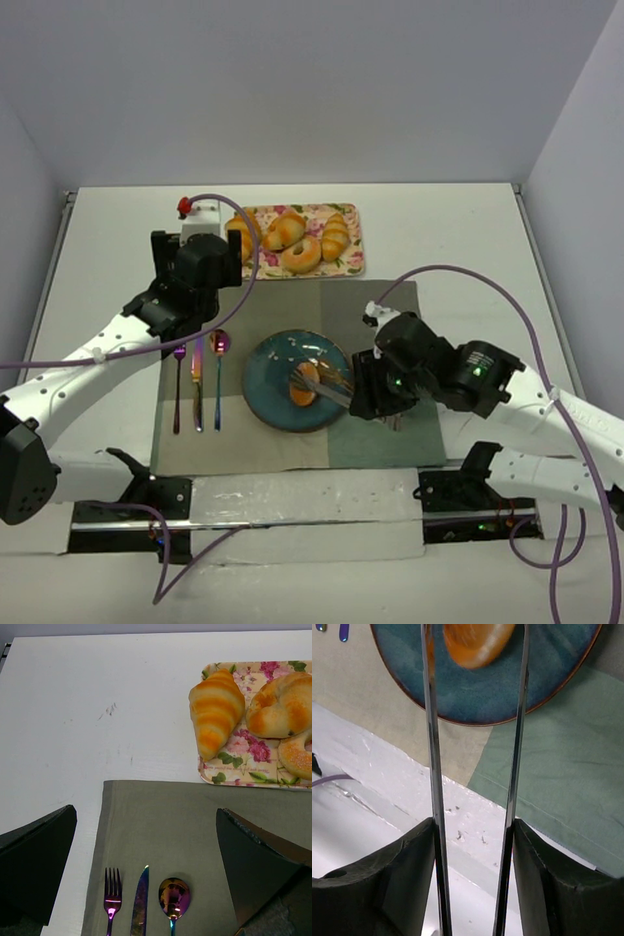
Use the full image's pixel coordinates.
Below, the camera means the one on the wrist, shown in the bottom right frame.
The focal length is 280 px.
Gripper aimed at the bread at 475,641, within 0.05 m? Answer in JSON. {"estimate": true}
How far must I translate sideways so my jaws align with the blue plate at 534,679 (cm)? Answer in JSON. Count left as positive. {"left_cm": -4.7}
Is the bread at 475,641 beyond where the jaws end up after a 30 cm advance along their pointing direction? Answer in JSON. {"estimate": false}
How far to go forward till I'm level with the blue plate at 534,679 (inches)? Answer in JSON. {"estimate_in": 5.4}
